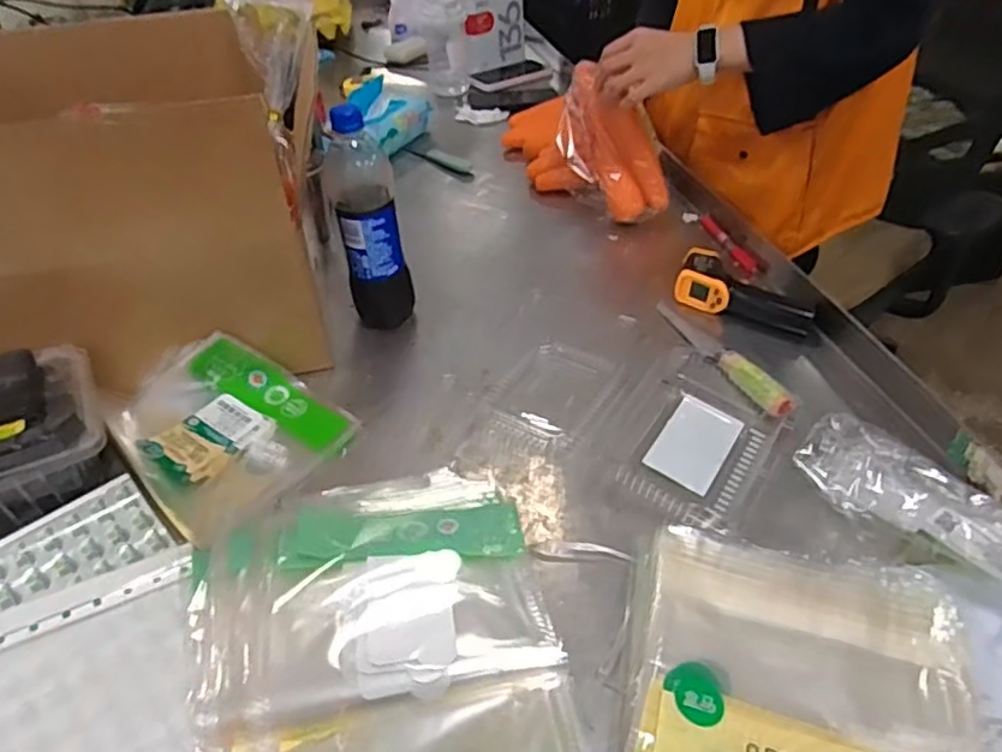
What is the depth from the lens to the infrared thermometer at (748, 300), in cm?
78.3
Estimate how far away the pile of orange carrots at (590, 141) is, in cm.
100.2
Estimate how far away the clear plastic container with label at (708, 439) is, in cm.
64.1
